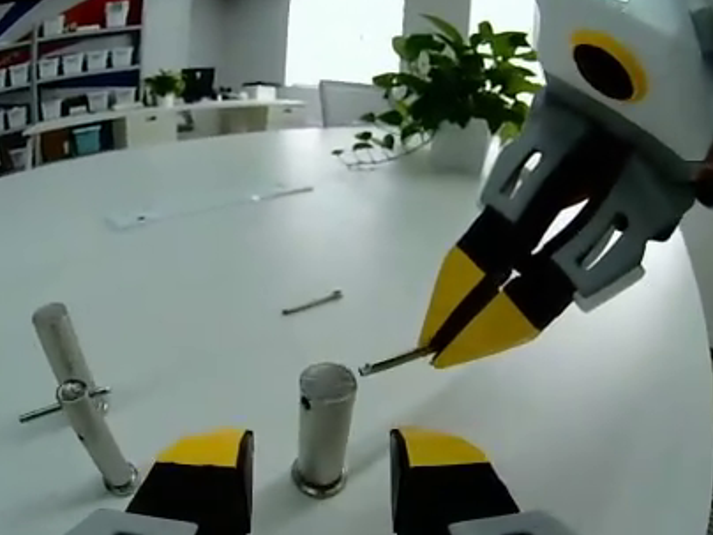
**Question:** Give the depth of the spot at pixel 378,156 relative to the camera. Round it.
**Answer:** Around 85cm.

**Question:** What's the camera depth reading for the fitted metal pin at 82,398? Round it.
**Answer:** Around 10cm.

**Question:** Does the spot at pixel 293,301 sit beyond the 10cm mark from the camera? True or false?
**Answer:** True.

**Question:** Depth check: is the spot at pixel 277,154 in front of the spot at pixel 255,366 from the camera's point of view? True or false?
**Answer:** False.

